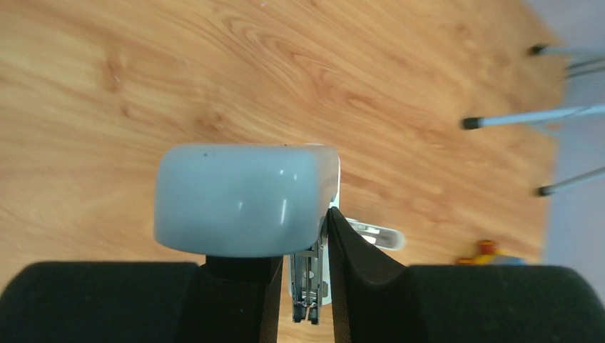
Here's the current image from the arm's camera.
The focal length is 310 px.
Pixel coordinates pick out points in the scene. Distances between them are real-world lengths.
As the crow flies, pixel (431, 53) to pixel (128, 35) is 390 millimeters.
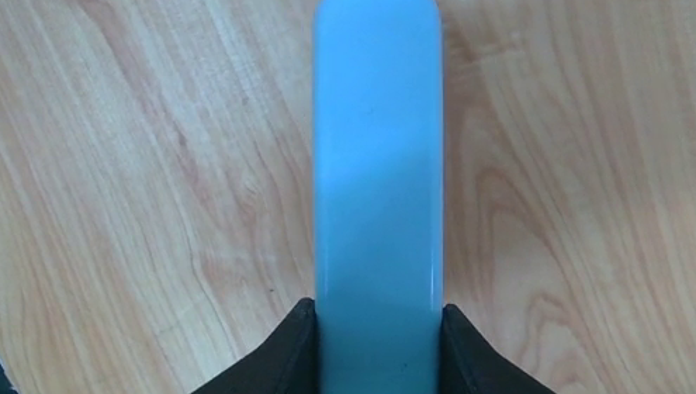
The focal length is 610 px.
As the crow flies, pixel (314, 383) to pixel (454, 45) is 99 millimeters.
